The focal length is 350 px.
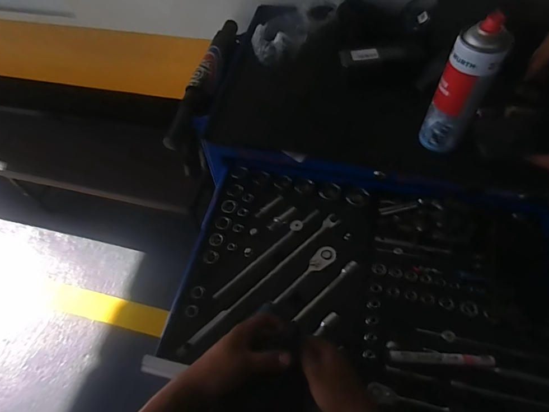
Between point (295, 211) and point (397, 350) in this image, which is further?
point (295, 211)

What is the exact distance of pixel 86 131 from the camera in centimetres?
165.0

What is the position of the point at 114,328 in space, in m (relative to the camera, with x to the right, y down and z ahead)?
(-0.652, 0.501, 1.408)

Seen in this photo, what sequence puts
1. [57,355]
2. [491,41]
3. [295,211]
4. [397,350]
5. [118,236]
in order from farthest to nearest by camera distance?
[118,236] > [57,355] > [295,211] > [397,350] > [491,41]

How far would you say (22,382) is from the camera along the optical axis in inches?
51.71

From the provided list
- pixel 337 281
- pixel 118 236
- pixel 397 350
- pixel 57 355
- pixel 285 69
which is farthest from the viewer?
pixel 118 236

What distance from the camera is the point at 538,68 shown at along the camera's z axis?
2.146 ft

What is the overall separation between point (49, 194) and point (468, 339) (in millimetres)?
1793

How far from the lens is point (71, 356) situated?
1.34m

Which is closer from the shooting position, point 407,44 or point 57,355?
point 407,44

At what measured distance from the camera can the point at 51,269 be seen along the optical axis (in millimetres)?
1561

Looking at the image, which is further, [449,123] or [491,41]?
[449,123]

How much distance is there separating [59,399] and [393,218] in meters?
1.39

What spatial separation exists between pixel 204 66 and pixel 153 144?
1233mm

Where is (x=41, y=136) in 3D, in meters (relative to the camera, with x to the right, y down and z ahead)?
(-1.035, -0.309, 1.530)

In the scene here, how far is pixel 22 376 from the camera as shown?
1.32 metres

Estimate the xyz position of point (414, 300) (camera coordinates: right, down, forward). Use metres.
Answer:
(0.218, 0.148, 0.546)

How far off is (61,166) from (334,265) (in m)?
1.57

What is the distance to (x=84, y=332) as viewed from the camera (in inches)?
54.81

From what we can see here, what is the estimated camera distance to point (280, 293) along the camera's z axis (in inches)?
22.74

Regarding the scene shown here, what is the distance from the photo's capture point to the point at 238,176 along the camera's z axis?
26.88 inches

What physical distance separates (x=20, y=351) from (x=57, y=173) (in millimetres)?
793

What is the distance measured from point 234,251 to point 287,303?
0.417 feet
